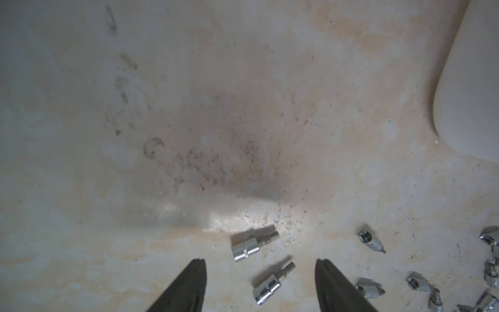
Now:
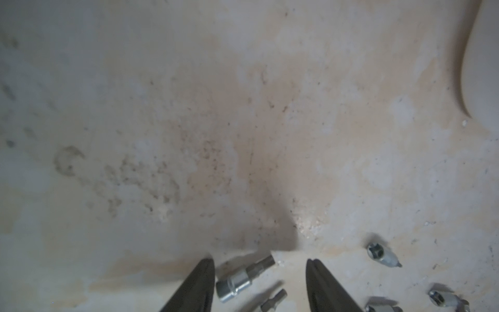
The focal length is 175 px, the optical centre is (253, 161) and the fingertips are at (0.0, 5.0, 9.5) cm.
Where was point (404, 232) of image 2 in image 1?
[388, 225]
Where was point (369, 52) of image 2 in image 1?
[368, 86]
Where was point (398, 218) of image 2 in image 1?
[384, 212]
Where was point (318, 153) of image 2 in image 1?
[326, 156]
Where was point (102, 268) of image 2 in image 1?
[160, 231]
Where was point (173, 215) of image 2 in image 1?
[218, 194]
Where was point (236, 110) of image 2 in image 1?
[272, 120]
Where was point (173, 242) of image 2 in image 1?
[214, 215]
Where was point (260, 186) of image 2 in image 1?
[283, 177]
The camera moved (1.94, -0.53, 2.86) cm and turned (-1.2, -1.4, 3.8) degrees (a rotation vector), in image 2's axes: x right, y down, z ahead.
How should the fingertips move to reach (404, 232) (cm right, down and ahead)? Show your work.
Same point in image 1: (388, 225)
Lens distortion: small, but non-square pixels can throw off triangulation
Depth by eye ≈ 11.7 cm
Right of the camera ≈ 10.1 cm
Down from the camera ≈ 4.4 cm
From the fingertips = (right, down, depth) − fingertips = (10.1, 4.4, 11.7) − (0.0, 5.0, 9.5) = (10.1, -0.6, 2.2) cm
Between the fingers? no
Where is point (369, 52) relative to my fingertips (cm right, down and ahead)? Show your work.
Same point in image 1: (368, 86)
Lens distortion: small
Without the rotation = (368, 86) rotated by (1.2, 1.4, -3.8) degrees = (370, 73)
Parallax in y = 73 − 52 = 21 px
Pixels from centre = 73 − 161 = -88 px
Depth = (focal length × move down − pixels from centre × move ahead) / parallax = (175 × (-0.53) − (-88) × 2.86) / 21 = (-92.75 − (-251.68)) / 21 = 158.93 / 21 = 7.6 cm
Right of the camera ≈ 5.0 cm
Down from the camera ≈ -4.5 cm
From the fingertips = (right, down, depth) − fingertips = (5.0, -4.5, 7.6) − (0.0, 5.0, 9.5) = (5.0, -9.5, -1.9) cm
Between the fingers? no
